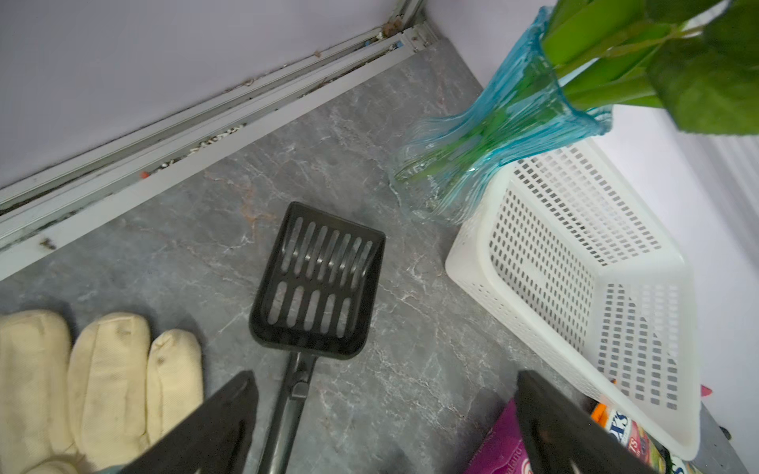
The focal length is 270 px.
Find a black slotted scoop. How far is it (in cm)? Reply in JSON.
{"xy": [317, 290], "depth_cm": 25.8}
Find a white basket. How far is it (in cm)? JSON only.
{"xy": [565, 255], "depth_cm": 44.5}
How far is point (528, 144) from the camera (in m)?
0.199
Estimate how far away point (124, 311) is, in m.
0.198
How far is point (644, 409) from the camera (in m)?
0.326
